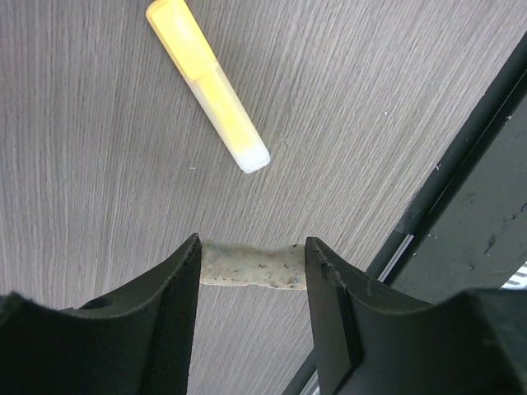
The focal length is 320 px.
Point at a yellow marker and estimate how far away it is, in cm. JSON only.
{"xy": [207, 82], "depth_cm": 19.7}
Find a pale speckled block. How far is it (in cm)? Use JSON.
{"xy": [251, 268], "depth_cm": 14.6}
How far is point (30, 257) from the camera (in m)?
0.278
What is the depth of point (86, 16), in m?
0.190
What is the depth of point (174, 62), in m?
0.204
